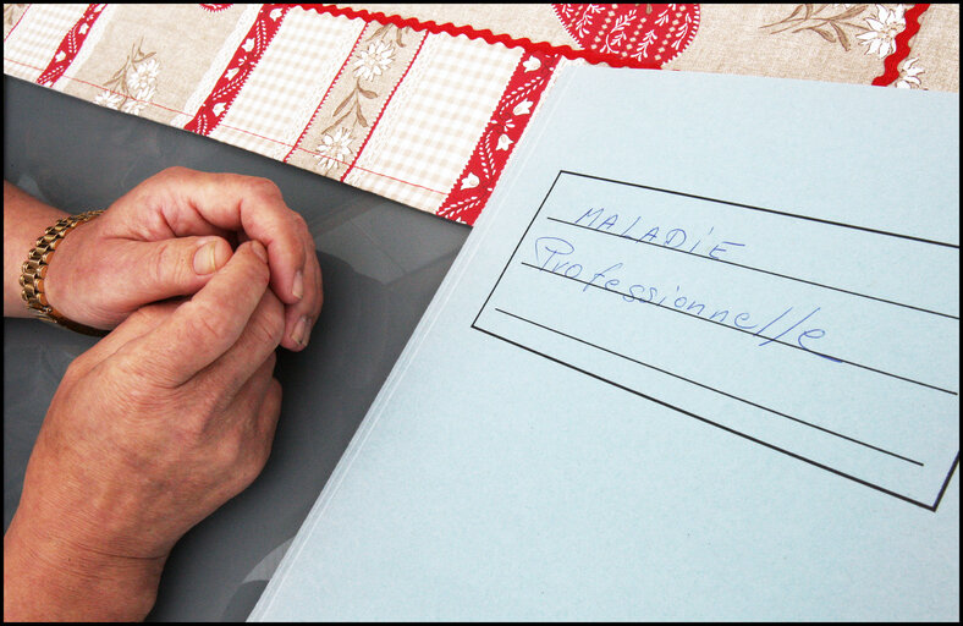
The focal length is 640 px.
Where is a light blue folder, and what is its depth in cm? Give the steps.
Position in the image: (671, 375)
Edge pixels: (251, 615), (955, 185)
Size in the image = √((955 − 251)² + (615 − 185)²) = 825 px
Actual size ≈ 26.8 cm
Depth = focal length × actual size / size in the image = 640 × 26.8 / 825 = 20.8 cm
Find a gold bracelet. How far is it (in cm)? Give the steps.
Position in the image: (39, 273)
Edge pixels: (48, 322), (58, 220)
Size in the image = √((58 − 48)² + (322 − 220)²) = 102 px
Actual size ≈ 5.6 cm
Depth = focal length × actual size / size in the image = 640 × 5.6 / 102 = 35.1 cm
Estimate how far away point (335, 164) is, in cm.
33.9
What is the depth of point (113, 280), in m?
0.302
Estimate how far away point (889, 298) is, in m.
0.193
